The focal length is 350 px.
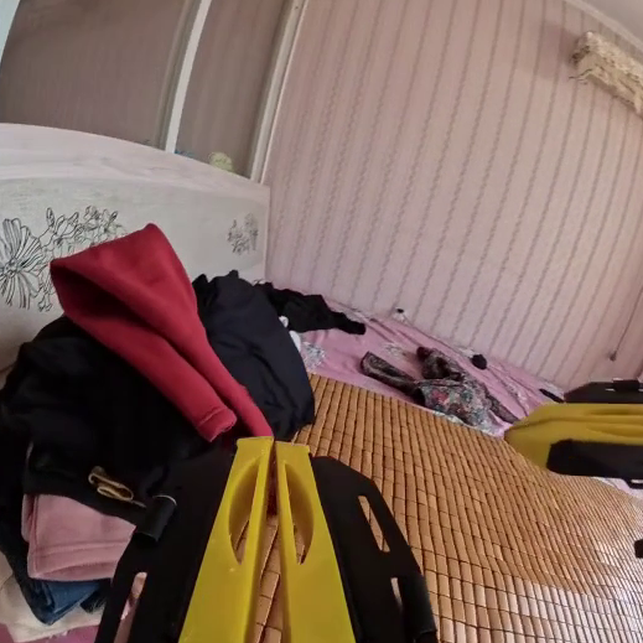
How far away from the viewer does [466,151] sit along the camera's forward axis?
2012 millimetres

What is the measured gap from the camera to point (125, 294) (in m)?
0.33

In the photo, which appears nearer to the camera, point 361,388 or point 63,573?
point 63,573

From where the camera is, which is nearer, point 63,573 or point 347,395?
point 63,573

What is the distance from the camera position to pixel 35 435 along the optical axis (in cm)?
25.3

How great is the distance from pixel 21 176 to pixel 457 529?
1126 mm

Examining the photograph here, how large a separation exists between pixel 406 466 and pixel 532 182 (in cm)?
206.9

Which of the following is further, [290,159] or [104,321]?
[290,159]

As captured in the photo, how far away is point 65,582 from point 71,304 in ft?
0.98

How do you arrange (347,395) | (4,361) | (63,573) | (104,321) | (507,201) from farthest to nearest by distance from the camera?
1. (507,201)
2. (347,395)
3. (4,361)
4. (104,321)
5. (63,573)

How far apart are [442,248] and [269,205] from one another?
109.8cm

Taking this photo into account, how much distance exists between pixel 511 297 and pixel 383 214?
0.96 m

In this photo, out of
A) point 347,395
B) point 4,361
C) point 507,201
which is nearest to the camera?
point 4,361

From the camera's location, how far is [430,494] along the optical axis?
27.23 inches

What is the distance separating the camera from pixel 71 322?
338mm

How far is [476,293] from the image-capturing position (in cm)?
222.3

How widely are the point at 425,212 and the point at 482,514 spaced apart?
1853mm

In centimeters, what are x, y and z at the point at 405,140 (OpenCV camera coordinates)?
(51.3, -111.5, 204.4)

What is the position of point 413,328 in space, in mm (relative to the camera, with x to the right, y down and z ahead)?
(565, 29, 2176)

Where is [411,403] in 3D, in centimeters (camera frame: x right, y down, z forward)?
(30.4, 25.7, 112.9)

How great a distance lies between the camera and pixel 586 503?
85.7 cm

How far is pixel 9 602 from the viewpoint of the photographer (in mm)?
203

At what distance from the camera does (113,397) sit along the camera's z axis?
31.0 cm
